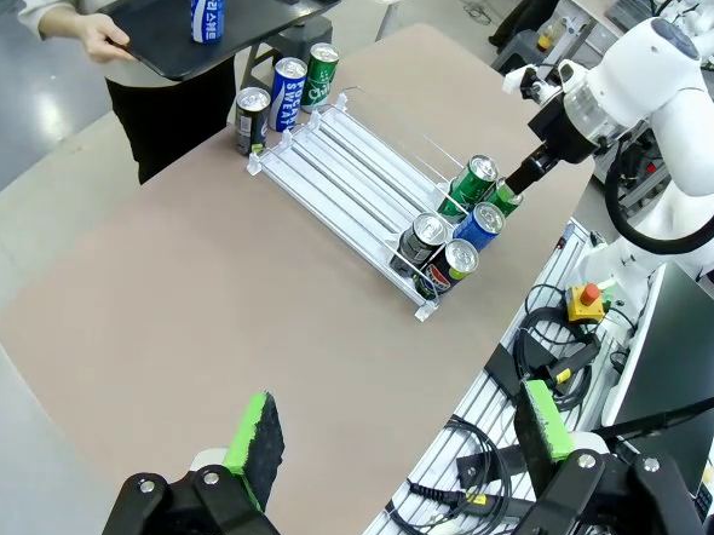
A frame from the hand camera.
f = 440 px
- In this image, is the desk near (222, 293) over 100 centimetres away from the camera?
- nope
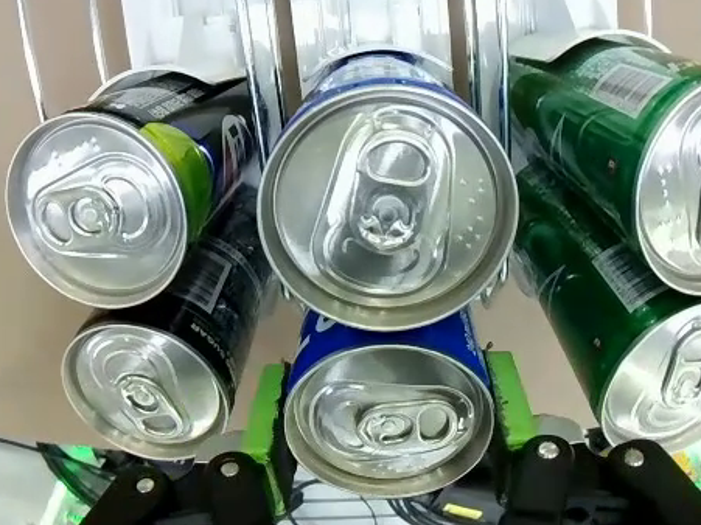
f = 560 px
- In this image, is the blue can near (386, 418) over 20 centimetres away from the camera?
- nope
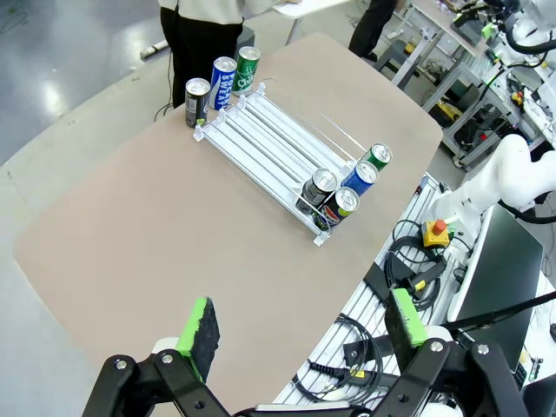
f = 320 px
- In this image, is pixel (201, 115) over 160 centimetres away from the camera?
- nope
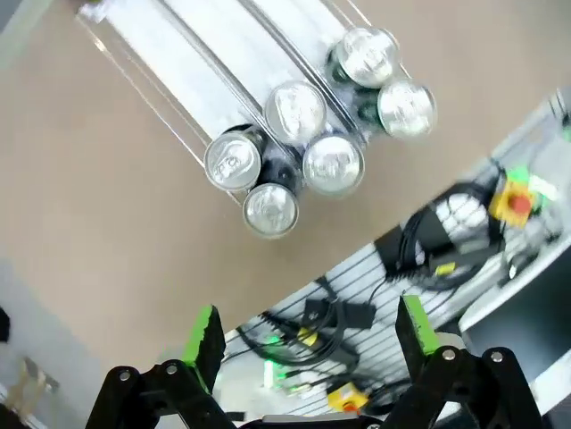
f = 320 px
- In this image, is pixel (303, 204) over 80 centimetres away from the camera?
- nope
